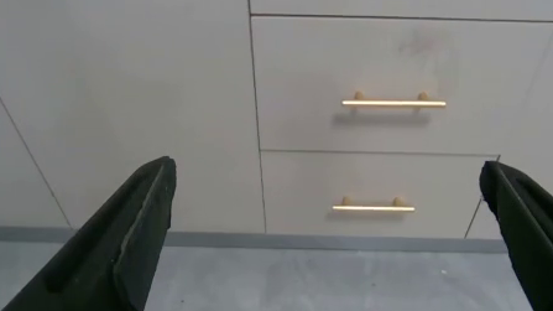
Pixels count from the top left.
<question>Check the photo: how much farther is the spot at (x=3, y=133) than the drawers at (x=403, y=77)? Roughly is fine. Write numbers in words.</question>
<answer>Twelve centimetres</answer>
<question>Estimate how far from the lens the spot at (x=218, y=248) is. Roughly is fine. Write numbers in words.</question>
<answer>Eighty-seven centimetres</answer>
<question>Could you estimate how far the spot at (x=415, y=156) is from the camera? Roughly is fine. Write numbers in words.</question>
<answer>Seventy centimetres</answer>
